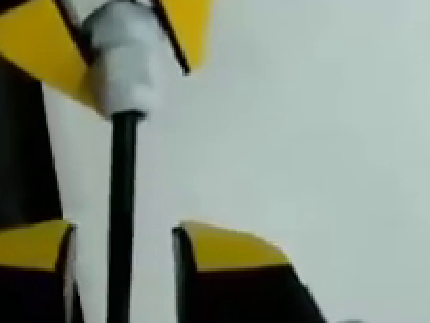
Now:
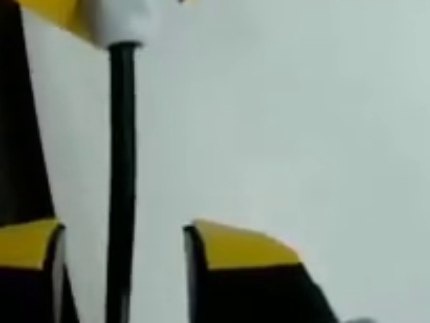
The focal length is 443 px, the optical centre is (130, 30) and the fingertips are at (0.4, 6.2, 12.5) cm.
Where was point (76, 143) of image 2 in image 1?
[81, 181]
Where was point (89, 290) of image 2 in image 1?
[93, 310]
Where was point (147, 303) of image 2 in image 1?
out of view
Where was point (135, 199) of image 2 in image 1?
[131, 237]
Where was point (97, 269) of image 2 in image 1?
[99, 292]
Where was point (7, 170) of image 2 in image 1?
[13, 203]
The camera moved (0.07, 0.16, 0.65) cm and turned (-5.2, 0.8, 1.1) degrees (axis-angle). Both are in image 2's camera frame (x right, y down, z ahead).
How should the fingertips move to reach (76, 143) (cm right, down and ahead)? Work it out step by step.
In image 1: (81, 181)
Lens distortion: small
With the camera's turn undone = (81, 181) rotated by (5.2, -0.8, -1.1) degrees = (79, 138)
Parallax in y = 138 − 143 = -5 px, too small to triangulate
Depth by eye ≈ 19.9 cm
Right of the camera = (x − centre x) × depth ÷ focal length = (76 − 130) × 19.9 ÷ 443 = -2.4 cm
Down from the camera = (y − centre y) × depth ÷ focal length = (143 − 30) × 19.9 ÷ 443 = 5.1 cm
Offset = (right, down, depth) − fingertips = (-2.4, 5.1, 19.9) − (0.4, 6.2, 12.5) = (-2.8, -1.1, 7.4) cm
Is that point where the fingertips would close? no
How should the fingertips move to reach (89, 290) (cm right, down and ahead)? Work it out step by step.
In image 1: (93, 310)
Lens distortion: too large to triangulate
Depth by eye ≈ 16.5 cm
Right of the camera ≈ -1.8 cm
Down from the camera ≈ 11.1 cm
Offset = (right, down, depth) − fingertips = (-1.8, 11.1, 16.5) − (0.4, 6.2, 12.5) = (-2.2, 4.9, 4.0) cm
Is that point where the fingertips would close? no
